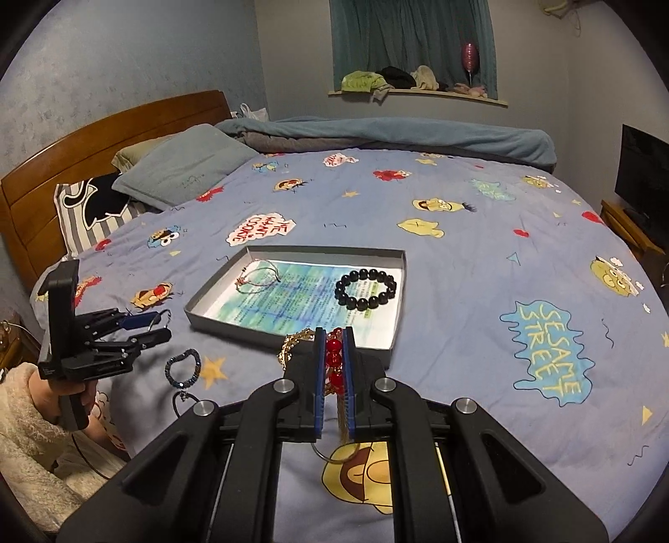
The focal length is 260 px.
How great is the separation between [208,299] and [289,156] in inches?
37.36

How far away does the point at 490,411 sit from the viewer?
0.191 meters

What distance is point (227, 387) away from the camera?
26.7 cm

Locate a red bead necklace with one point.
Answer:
[335,359]

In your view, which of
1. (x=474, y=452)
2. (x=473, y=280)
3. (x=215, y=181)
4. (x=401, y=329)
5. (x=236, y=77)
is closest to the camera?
(x=474, y=452)

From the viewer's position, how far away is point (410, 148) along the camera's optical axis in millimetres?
1065

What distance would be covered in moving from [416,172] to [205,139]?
1.047 metres

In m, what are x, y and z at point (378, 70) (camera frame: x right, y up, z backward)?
(0.473, 2.018, -1.938)

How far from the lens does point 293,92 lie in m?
2.022

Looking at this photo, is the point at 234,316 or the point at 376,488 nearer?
the point at 376,488

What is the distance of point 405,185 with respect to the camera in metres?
0.708

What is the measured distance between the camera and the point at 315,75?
186.5cm

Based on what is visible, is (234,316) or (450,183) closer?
(234,316)

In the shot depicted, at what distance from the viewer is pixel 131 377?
278mm

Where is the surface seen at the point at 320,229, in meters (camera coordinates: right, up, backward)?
(-0.022, 0.096, -0.547)

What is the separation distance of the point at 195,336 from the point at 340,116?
2358 millimetres

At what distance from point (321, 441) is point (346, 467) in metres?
0.036

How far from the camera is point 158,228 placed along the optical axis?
676 millimetres
